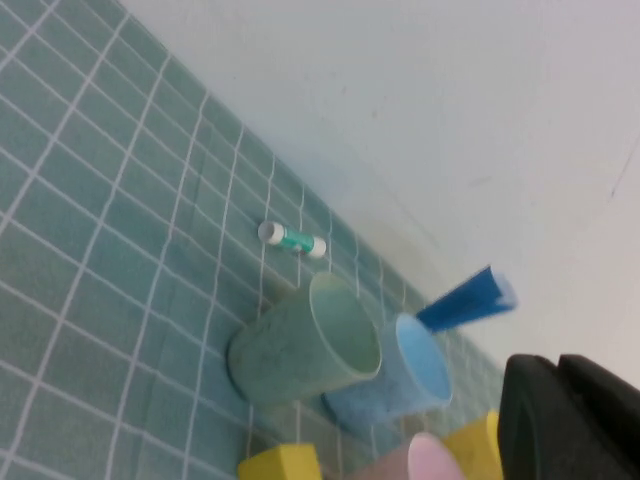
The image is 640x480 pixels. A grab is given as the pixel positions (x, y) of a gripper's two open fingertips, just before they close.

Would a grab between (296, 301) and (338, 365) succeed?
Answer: No

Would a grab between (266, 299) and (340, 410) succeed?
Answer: Yes

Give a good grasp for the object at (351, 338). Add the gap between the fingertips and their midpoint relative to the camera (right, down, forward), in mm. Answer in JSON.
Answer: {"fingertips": [[285, 281], [348, 400]], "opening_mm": 90, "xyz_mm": [-3, 64, 410]}

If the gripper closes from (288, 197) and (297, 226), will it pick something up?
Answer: No

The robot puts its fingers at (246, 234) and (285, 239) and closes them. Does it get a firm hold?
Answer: No

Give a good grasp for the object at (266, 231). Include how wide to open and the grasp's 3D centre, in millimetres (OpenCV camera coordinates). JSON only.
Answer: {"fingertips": [[291, 226], [299, 267]], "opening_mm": 49, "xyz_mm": [-25, 1, 570]}

